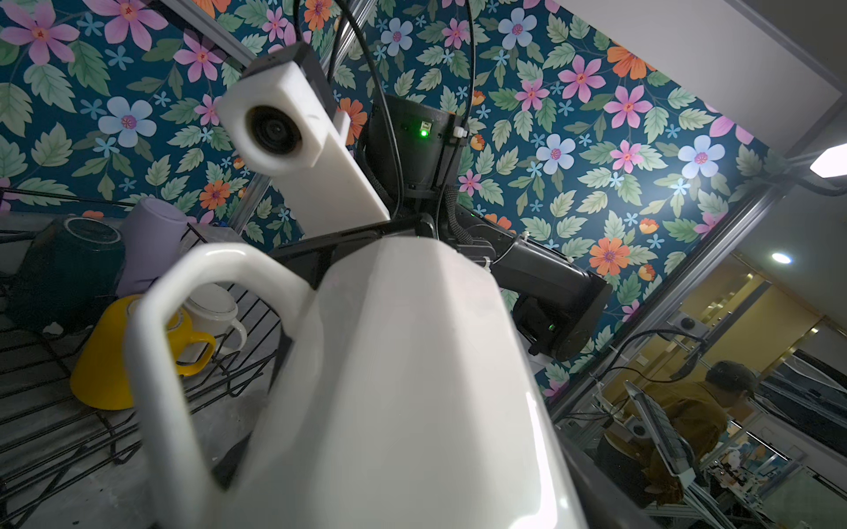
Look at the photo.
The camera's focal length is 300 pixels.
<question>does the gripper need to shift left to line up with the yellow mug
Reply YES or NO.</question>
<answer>YES</answer>
